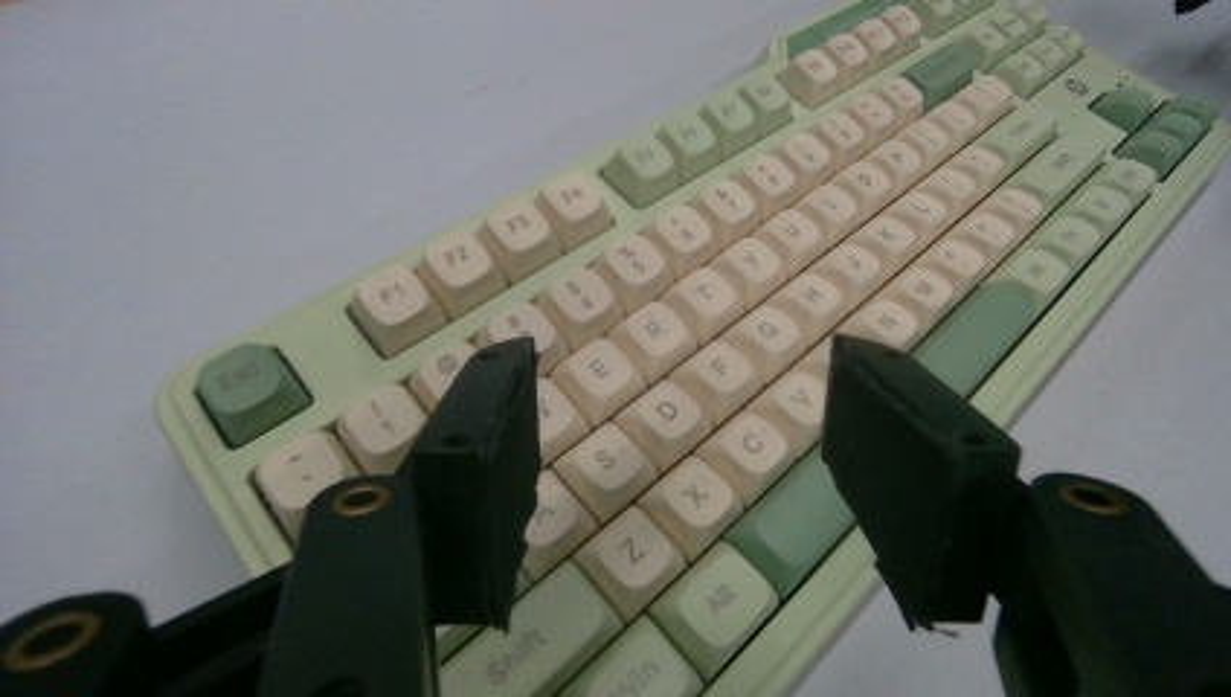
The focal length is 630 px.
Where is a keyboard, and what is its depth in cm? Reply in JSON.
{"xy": [915, 193], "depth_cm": 20.4}
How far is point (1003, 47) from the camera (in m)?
0.254
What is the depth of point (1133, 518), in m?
0.062
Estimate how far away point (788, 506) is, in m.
0.141
